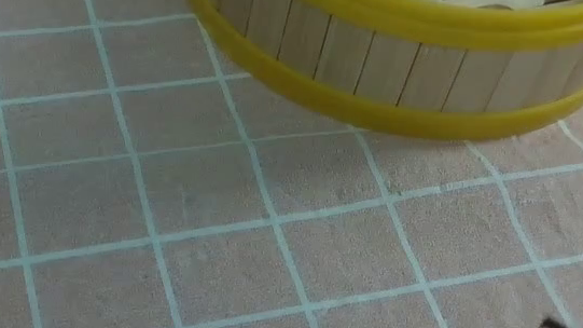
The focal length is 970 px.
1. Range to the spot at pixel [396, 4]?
37.2 centimetres
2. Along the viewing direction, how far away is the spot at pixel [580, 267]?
39.2 centimetres
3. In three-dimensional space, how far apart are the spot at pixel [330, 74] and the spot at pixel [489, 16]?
6.7 centimetres
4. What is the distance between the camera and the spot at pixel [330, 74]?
40.2 centimetres
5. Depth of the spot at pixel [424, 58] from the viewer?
38.5 centimetres
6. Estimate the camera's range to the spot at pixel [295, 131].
41.0 centimetres
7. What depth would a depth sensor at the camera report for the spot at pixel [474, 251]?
38.7 centimetres
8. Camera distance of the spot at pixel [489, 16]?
37.6 centimetres
